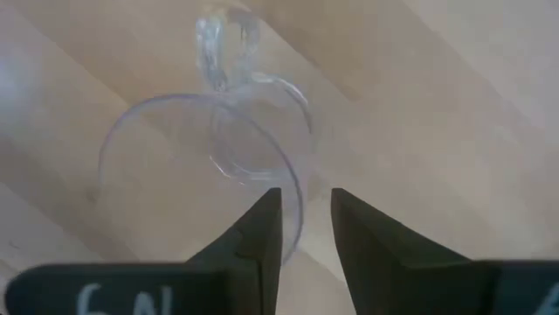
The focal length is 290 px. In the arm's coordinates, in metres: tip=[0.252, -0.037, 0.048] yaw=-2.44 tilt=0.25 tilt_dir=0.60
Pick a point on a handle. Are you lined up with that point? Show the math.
Handle: pixel (222, 44)
Where the gripper would land: (323, 153)
Offset right in the picture ≈ -0.058 m
Offset up in the picture ≈ 0.061 m
Picture right, in the arm's axes = (cos(yaw), sin(yaw)) = (cos(-2.44), sin(-2.44)) = (-0.764, -0.645)
Picture up, in the arm's axes = (-sin(yaw), cos(yaw)) = (0.645, -0.764)
Move = offset right * picture right + offset up * picture up = -0.058 * (-0.764, -0.645) + 0.061 * (0.645, -0.764) = (0.084, -0.009) m
Target = tip + move = (0.252, -0.037) + (0.084, -0.009) = (0.336, -0.046) m
Length of the move = sqrt(0.084^2 + (-0.009)^2) = 0.084 m
Lined up (within 0.02 m)? 0.084 >= 0.02, so no
